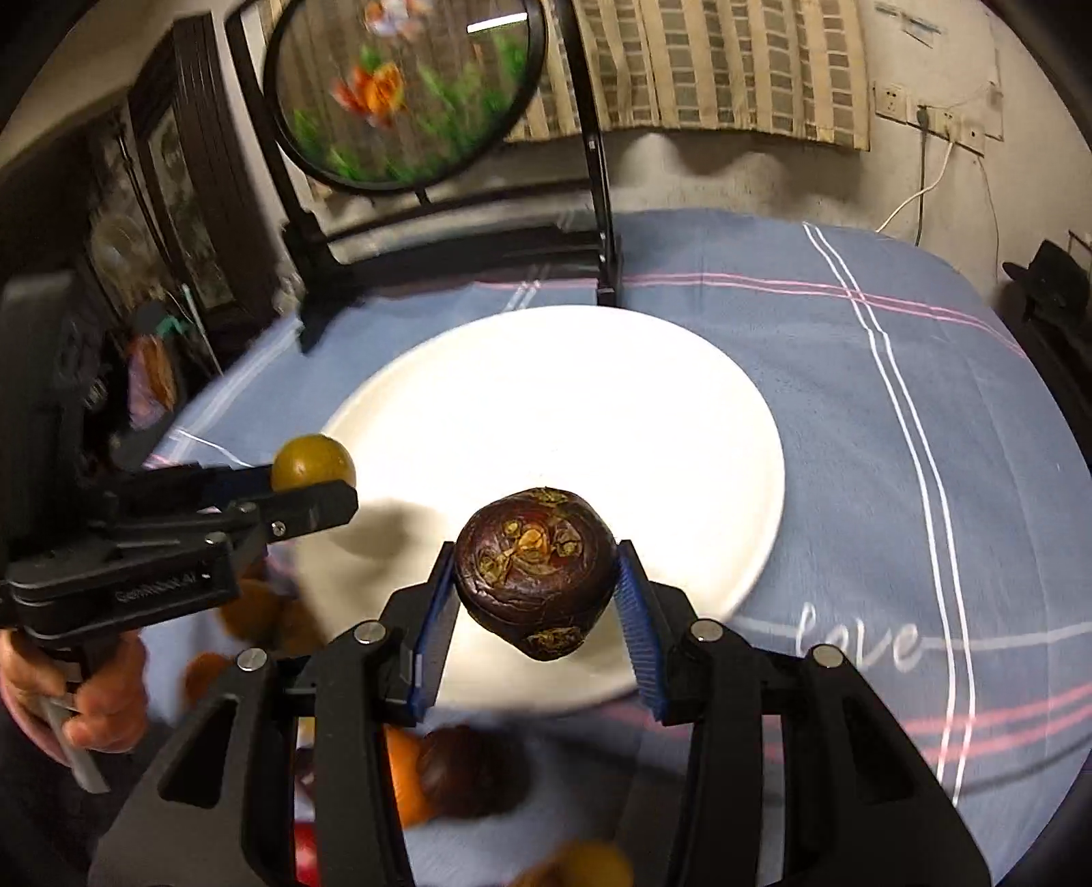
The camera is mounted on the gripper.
Estimate the camera's range to the white oval plate at pixel x=642, y=420. Approx. 9.1 in.
Before I pick it up, is the dark brown wrinkled fruit at pixel x=536, y=555 wider than 1 in? Yes.
For this image, determine the depth of the dark brown wrinkled fruit at pixel x=536, y=555. Approx. 4.1 in.
